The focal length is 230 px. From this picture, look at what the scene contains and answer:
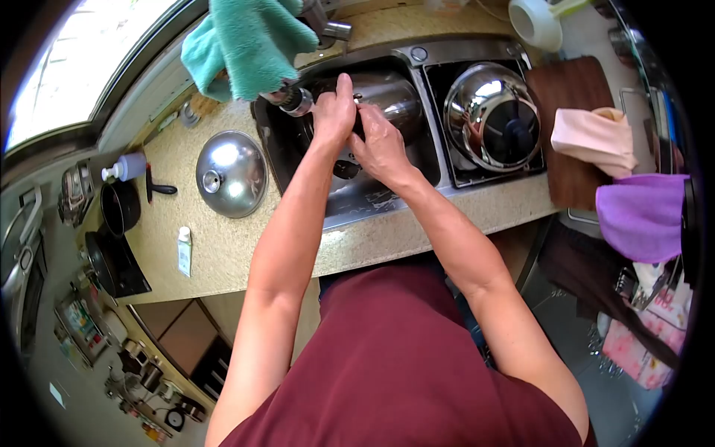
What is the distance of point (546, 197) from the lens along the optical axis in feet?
1.422

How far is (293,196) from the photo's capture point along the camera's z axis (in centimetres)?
29.3

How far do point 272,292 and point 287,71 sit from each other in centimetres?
25.3

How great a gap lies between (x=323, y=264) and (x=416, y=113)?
1.428 ft

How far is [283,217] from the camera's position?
289 mm

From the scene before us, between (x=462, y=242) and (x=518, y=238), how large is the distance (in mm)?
851

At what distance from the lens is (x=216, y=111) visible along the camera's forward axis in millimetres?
440

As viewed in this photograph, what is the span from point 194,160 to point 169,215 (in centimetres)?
22.6

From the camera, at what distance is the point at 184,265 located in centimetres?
62.8

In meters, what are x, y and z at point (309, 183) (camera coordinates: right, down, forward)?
(-0.052, -0.062, 0.295)

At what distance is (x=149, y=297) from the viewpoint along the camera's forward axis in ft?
2.515

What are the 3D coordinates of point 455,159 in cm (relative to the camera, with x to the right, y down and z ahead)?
(26.4, -17.9, 51.2)

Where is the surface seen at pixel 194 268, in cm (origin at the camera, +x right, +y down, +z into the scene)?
(-51.5, 12.5, 63.4)

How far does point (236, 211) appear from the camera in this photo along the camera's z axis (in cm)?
52.9

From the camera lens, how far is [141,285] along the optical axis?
0.730 meters

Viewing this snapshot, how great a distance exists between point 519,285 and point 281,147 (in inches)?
34.65

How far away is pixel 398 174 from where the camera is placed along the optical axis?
0.320 metres

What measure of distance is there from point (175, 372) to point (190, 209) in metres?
1.640
